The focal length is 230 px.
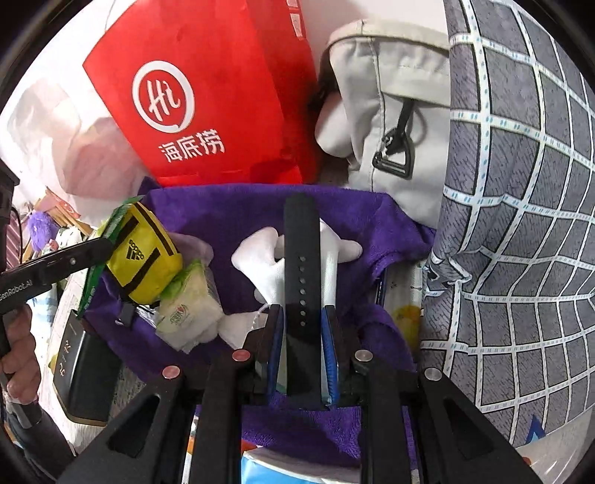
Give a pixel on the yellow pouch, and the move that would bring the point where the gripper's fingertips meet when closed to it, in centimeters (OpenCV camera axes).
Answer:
[143, 257], offset (-16.0, -3.3, 5.9)

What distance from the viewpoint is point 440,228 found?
0.121 meters

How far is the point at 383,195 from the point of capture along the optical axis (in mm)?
181

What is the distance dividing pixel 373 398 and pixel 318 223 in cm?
9.5

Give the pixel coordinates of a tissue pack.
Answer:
[190, 309]

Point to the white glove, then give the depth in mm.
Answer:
(268,268), 128 mm

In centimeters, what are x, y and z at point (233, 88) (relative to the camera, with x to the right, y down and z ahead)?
(-5.5, -13.0, 14.0)

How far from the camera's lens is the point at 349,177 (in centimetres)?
24.0

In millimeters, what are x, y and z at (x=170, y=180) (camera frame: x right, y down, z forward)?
(-181, -99, 263)

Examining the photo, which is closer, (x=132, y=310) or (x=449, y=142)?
(x=449, y=142)

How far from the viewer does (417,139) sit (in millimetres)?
139

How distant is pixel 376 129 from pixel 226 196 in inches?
6.54

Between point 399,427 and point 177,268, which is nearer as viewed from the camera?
point 399,427

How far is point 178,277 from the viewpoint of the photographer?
0.185m

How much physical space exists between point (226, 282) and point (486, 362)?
0.228 meters

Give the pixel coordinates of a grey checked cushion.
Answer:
(521, 223)

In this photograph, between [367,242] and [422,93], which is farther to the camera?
[367,242]

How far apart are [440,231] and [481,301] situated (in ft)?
0.250

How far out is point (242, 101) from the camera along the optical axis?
15.0cm

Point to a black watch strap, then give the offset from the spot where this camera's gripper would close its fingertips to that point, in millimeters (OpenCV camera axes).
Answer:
(302,276), offset (-1, -24, -4)

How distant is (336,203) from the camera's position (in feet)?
0.654

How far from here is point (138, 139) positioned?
0.668 feet

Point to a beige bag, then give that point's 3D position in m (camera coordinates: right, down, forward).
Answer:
(391,112), at (0.066, -0.106, 0.140)
